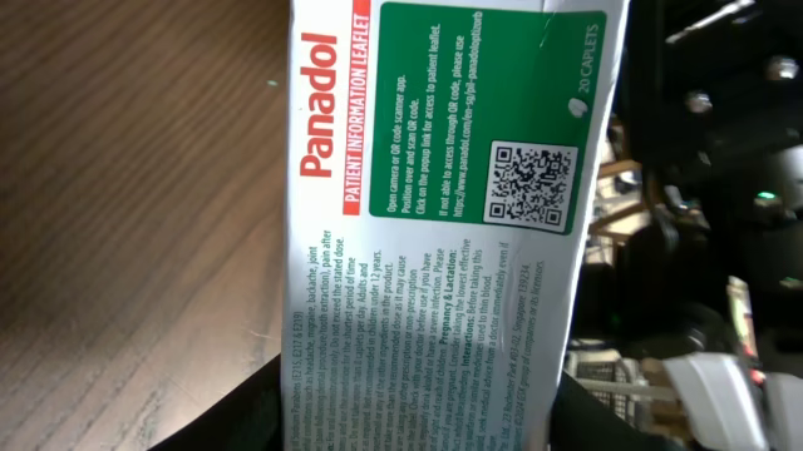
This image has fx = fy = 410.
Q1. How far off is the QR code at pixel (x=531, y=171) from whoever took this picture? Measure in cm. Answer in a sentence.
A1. The QR code at pixel (x=531, y=171) lies at roughly 6.3 centimeters from the camera.

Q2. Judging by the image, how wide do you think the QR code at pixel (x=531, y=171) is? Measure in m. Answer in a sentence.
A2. From the image, the width of the QR code at pixel (x=531, y=171) is estimated at 0.013 meters.

